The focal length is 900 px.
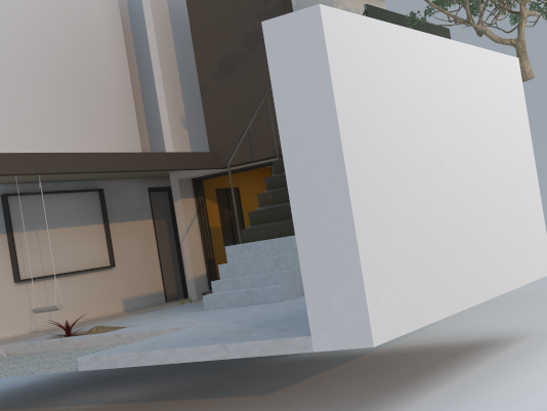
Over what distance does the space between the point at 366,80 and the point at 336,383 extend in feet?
11.1

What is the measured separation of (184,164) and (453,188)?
673 cm

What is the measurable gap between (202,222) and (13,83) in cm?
382

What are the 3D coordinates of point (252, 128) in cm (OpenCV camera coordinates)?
(-32, -118, 1402)

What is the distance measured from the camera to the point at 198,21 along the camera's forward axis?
1449 cm

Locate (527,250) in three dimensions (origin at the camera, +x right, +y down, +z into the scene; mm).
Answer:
(2560, 454, 8975)

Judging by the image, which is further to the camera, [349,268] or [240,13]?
[240,13]

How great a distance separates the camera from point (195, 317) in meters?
10.2

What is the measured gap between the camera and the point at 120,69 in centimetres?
1579

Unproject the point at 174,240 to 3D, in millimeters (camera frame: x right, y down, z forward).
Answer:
(-1759, 626, 16347)

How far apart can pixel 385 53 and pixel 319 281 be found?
6.17 ft

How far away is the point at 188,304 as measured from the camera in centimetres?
1289

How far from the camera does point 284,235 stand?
37.6 ft

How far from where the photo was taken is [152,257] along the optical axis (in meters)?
15.7

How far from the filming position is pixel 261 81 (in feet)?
45.6

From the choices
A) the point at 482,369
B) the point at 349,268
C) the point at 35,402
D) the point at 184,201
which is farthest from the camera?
the point at 184,201

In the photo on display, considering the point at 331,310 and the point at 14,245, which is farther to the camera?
the point at 14,245

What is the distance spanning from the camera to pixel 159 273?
15.8 metres

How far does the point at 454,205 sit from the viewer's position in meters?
7.59

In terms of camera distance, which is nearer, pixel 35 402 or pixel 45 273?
pixel 35 402

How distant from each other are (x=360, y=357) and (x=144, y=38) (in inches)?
339

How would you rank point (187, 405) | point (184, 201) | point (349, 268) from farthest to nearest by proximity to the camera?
1. point (184, 201)
2. point (187, 405)
3. point (349, 268)

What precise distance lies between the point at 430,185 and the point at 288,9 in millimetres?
7152
